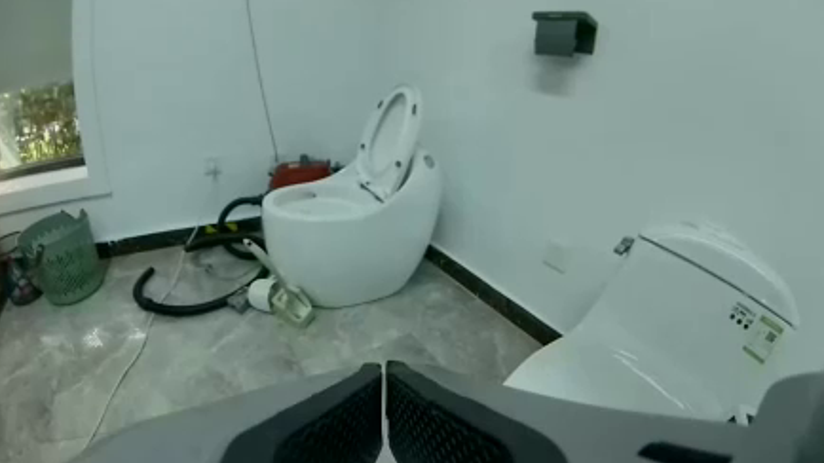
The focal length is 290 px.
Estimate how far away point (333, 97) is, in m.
1.46
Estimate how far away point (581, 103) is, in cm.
72.7
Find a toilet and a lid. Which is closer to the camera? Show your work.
Toilet: pixel (346, 238), depth ≈ 90.9 cm
Lid: pixel (384, 148), depth ≈ 107.7 cm
Comparison: 90.9 < 107.7
Closer: toilet
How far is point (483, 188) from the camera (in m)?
1.11
